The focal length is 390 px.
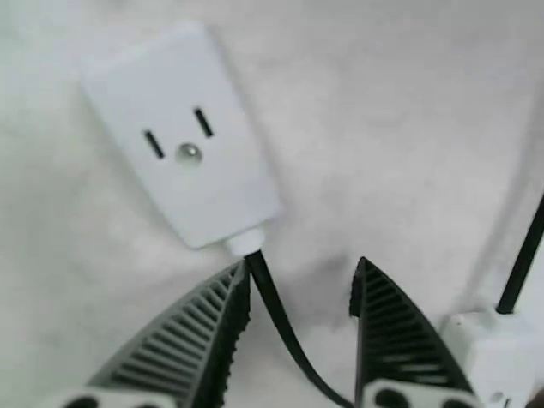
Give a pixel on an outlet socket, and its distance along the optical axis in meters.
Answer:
(183, 140), 0.101 meters

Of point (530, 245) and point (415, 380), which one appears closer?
point (415, 380)

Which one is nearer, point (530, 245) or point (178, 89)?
point (178, 89)

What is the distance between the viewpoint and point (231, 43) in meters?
0.094

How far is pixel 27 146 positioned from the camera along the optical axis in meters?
0.100

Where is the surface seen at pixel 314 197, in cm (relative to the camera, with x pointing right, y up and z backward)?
(1.3, 0.2, -11.9)

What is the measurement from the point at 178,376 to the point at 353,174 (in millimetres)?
71

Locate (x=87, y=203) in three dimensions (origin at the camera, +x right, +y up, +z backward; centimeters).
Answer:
(-5.3, 0.0, -11.1)

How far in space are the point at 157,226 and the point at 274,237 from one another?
0.036 meters

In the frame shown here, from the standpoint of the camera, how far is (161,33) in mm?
91

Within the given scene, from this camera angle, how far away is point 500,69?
0.349 feet

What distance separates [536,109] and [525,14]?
0.091 feet

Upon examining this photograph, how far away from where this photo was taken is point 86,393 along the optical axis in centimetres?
7.6

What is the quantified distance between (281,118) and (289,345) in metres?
0.081

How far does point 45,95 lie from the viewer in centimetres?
9.5

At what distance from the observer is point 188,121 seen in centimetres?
9.9

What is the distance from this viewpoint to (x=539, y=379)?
176 mm
